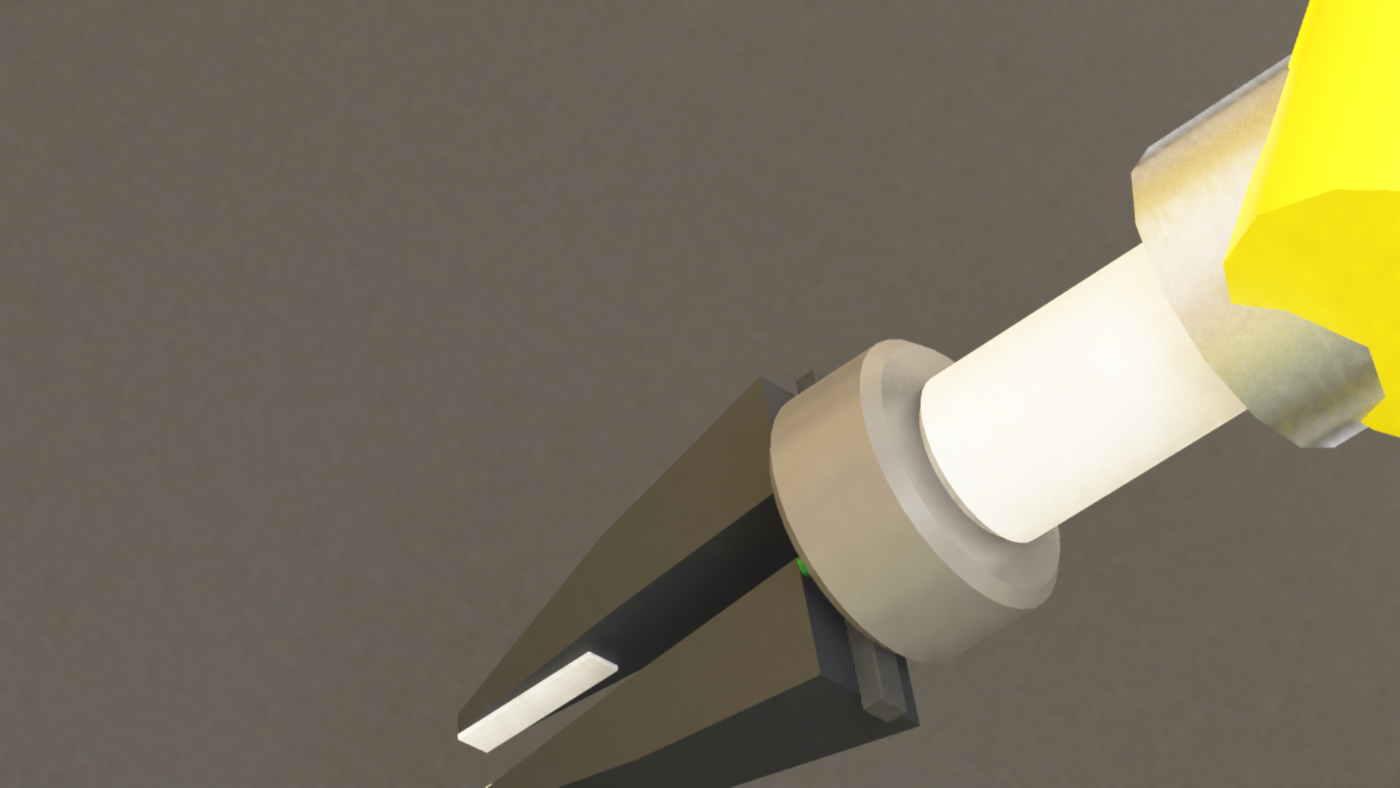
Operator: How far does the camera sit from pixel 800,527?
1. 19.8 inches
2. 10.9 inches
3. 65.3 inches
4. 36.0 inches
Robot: 4.
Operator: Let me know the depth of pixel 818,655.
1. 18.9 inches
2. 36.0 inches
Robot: 2.
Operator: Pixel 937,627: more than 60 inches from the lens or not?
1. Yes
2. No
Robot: 2.
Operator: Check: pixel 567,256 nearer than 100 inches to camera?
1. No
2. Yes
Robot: 2.
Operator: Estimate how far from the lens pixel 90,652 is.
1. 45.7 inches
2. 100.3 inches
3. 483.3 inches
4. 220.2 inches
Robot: 1.
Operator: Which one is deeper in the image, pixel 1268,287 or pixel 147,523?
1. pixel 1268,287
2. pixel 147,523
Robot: 2.
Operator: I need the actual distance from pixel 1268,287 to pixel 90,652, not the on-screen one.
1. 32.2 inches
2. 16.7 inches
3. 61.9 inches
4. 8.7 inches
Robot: 2.
